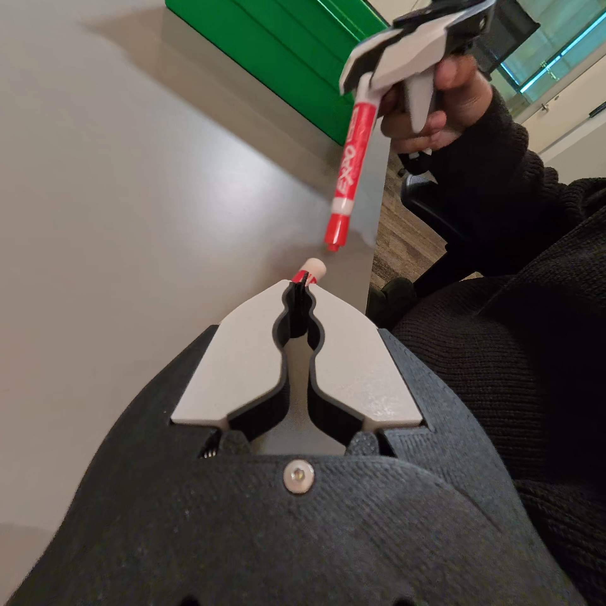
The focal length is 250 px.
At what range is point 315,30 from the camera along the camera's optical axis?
285 millimetres

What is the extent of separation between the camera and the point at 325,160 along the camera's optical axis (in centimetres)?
34.5

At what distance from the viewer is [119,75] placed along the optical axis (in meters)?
0.22

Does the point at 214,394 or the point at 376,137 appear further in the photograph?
the point at 376,137

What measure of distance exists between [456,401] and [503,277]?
1.043 ft

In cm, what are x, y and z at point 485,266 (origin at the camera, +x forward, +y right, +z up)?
(40.4, 29.0, 5.8)

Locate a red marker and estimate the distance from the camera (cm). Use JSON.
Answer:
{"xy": [355, 147], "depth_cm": 17.4}

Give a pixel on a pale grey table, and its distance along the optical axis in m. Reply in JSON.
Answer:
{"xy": [131, 196], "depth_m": 0.183}

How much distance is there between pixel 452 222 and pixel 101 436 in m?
0.44

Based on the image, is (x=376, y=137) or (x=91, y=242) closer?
(x=91, y=242)

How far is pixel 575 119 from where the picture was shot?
2.27m

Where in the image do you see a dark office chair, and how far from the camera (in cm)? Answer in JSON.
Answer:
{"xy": [426, 203], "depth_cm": 36.6}

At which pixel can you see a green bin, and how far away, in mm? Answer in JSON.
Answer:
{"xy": [294, 65], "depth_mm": 317}

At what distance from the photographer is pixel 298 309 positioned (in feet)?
0.44

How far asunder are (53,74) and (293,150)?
0.708 ft

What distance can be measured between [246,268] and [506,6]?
2.71 metres

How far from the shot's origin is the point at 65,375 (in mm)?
126

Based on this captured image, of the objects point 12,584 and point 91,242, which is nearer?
point 12,584

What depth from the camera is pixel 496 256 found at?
38.7 cm

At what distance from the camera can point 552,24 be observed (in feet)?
10.88

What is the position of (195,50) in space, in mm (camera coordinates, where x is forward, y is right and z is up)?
(296, -125, 294)
